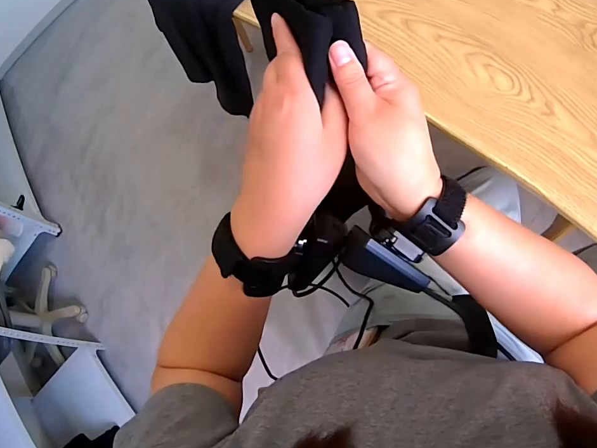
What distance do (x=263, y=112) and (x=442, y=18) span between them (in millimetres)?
341

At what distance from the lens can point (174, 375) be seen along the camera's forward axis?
30.8cm

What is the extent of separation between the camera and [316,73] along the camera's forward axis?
0.24 m

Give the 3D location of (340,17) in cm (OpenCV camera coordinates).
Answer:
(2.5, -13.3, 22.5)

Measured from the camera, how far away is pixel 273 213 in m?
0.26

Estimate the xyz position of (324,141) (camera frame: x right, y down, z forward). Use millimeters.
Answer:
(17, -54, 251)

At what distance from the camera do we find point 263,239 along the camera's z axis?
263 mm

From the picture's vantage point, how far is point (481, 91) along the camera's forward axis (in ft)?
1.32

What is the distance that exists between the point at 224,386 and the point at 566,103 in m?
0.48

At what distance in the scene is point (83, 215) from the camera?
1370mm

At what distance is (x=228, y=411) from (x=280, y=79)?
0.848 ft

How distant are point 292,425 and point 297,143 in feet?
0.60

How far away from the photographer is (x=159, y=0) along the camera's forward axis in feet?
2.06

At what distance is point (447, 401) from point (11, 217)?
142.4 cm

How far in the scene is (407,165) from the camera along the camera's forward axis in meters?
0.24

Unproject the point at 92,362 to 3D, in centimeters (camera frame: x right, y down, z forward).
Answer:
(-65.1, 44.1, 104.9)

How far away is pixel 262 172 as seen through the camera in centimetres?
25.4

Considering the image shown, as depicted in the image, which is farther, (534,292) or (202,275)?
(202,275)

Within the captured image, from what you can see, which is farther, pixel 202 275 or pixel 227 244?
pixel 202 275

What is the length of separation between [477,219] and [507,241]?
29mm
